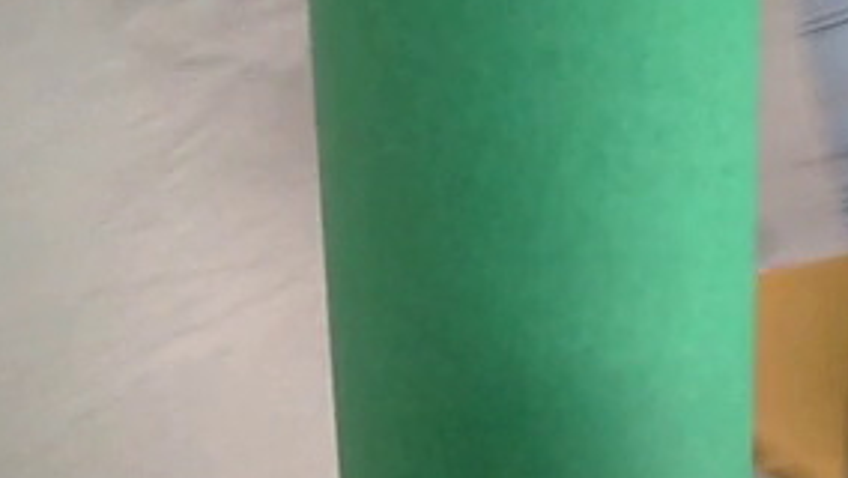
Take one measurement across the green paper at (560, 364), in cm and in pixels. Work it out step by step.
Physical span: about 2.1 cm
Endpoints: (332, 364), (750, 364)
Apparent span = 750 - 332 = 418 px
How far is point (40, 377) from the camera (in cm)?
23.6
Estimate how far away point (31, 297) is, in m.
0.236
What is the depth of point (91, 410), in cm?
24.5
